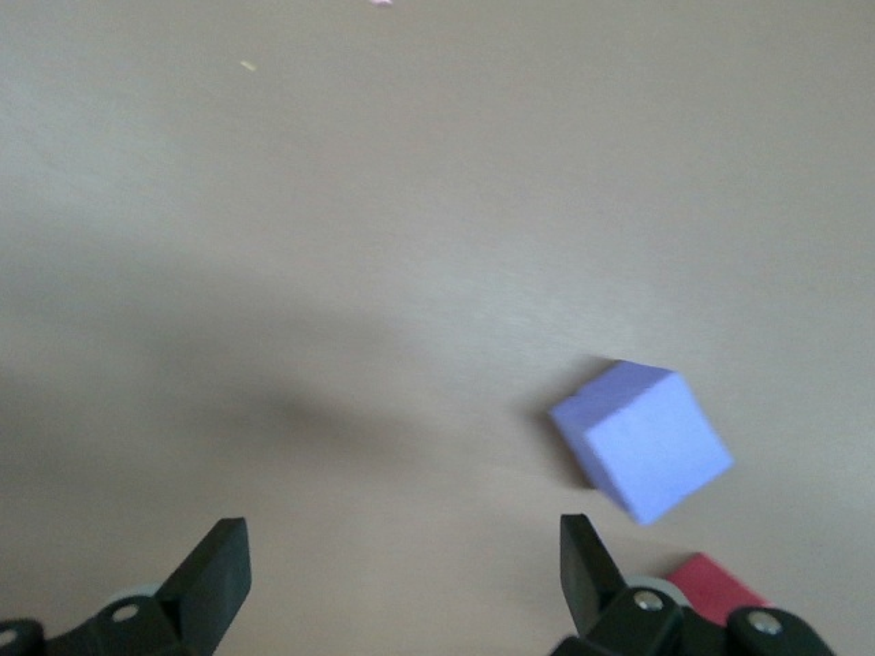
to line up with the gripper, the blue block at (639,436) should go in the frame to the left.
To get the red block at (715,593) to the position of the blue block at (639,436), move it in camera terms 0.056 metres left, 0.097 metres up and 0.030 metres back.
